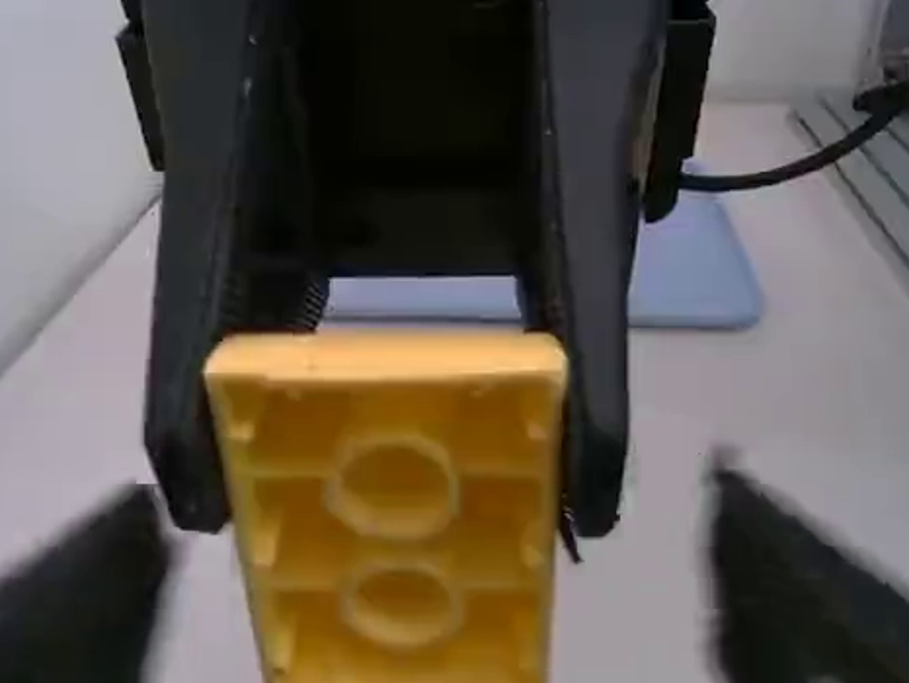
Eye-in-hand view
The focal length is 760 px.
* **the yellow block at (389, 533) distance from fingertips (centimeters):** 2.6
